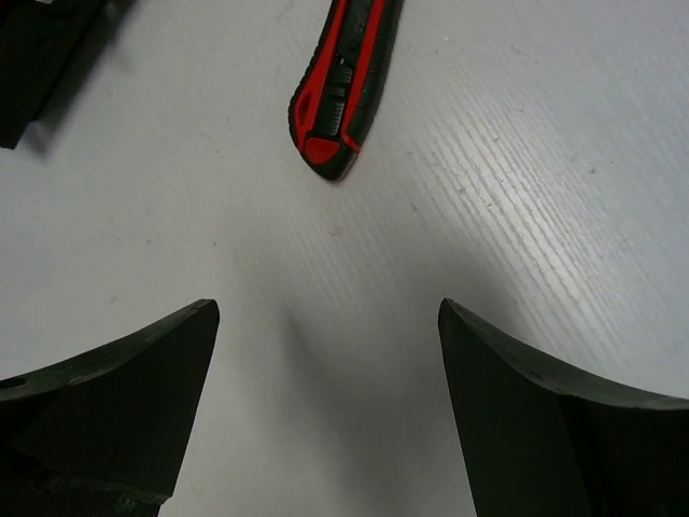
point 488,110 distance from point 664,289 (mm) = 106
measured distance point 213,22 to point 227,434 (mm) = 230
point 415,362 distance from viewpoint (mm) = 205
